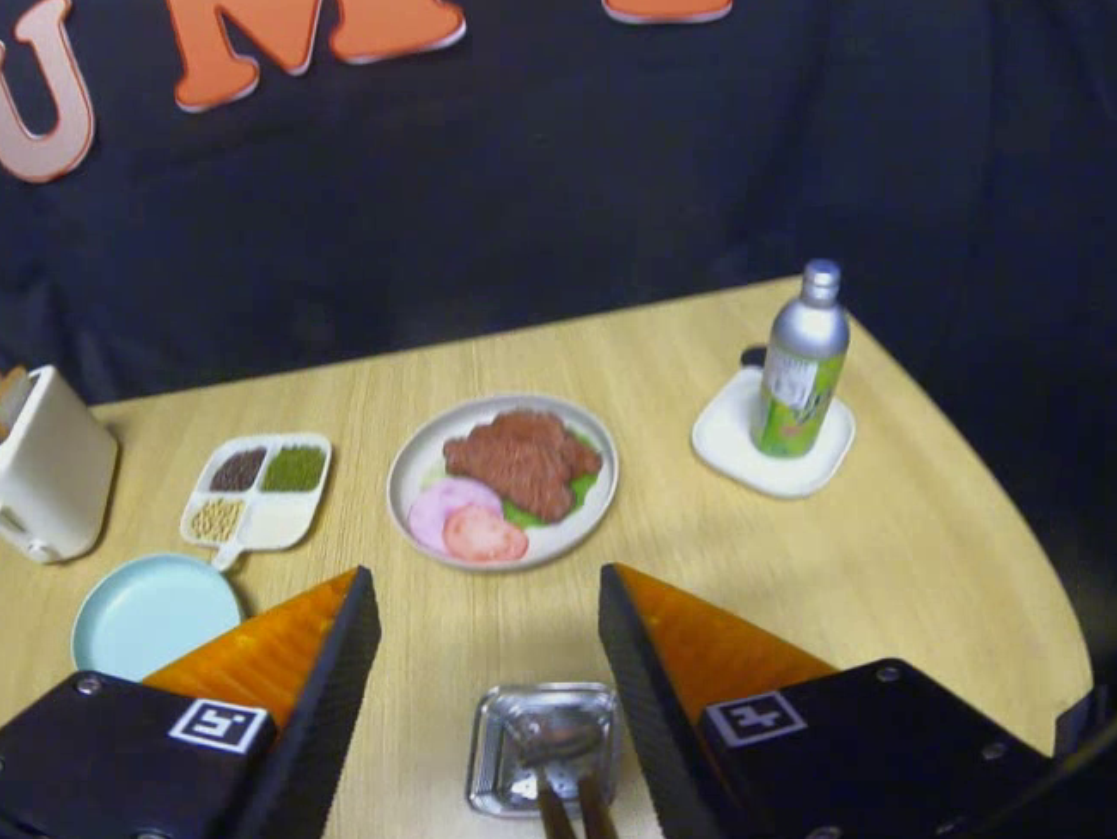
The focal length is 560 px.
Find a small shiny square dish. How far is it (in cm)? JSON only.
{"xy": [543, 743], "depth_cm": 26.4}
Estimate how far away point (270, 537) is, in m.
0.476
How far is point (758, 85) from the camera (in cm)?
53.9
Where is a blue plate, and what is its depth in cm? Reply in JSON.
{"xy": [155, 614], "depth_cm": 40.4}
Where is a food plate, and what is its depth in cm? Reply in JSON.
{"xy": [502, 480], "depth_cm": 46.8}
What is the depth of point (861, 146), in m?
0.574
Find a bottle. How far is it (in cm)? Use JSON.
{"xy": [805, 365], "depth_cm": 35.9}
